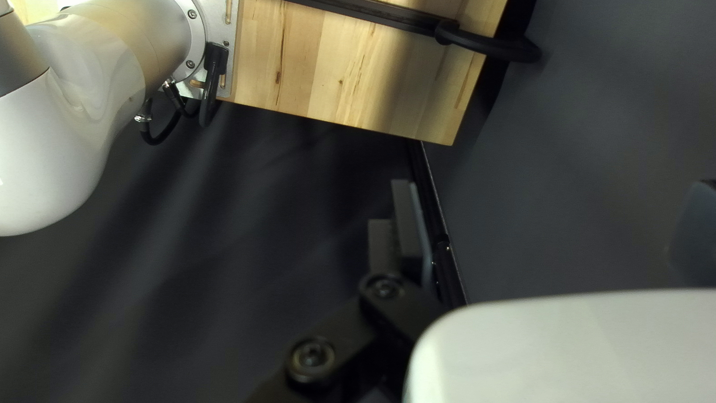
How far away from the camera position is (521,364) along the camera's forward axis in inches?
2.66

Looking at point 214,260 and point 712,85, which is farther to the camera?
point 214,260

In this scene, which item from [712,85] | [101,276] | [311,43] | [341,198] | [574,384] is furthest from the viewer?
[341,198]

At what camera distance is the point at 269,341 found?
2.203 feet

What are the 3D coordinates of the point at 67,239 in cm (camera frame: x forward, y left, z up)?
(74.0, 46.6, -6.0)

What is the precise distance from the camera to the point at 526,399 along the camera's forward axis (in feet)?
0.21

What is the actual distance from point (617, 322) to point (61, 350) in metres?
0.71

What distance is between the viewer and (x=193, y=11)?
0.50 m

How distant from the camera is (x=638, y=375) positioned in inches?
2.55

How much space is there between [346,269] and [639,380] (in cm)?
73.6

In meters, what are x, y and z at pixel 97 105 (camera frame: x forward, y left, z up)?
(0.317, 0.179, 0.066)

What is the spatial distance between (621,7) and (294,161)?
656 mm

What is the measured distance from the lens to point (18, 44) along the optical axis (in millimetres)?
259

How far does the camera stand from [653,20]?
423mm

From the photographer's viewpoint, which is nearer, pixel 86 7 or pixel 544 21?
pixel 86 7

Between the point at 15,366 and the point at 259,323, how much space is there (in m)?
0.31

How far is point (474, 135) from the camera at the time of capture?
0.82m

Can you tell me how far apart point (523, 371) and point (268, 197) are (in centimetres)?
84.4

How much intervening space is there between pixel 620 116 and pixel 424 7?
0.23 metres

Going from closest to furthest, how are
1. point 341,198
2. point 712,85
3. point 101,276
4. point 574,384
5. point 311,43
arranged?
point 574,384, point 712,85, point 311,43, point 101,276, point 341,198

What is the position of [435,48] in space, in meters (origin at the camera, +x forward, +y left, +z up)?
(0.539, -0.090, 0.178)

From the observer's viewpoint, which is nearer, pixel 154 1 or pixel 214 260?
pixel 154 1

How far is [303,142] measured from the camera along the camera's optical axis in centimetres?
103.1
